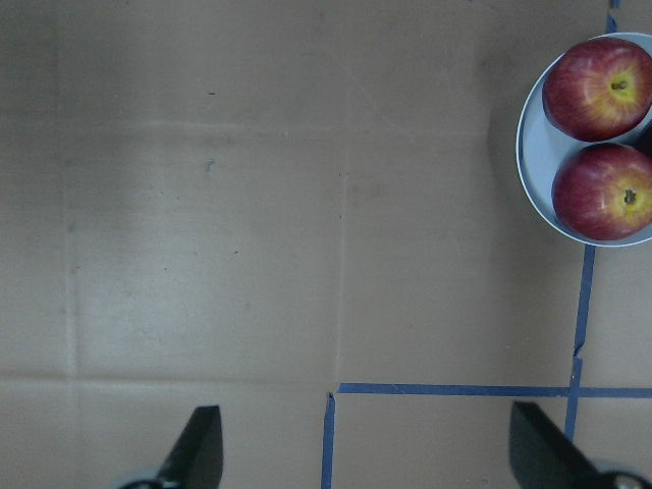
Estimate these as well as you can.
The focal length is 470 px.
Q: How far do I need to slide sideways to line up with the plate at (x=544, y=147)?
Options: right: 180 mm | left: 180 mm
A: right: 180 mm
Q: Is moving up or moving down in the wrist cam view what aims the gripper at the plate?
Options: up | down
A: up
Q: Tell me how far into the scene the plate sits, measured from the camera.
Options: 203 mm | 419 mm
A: 419 mm
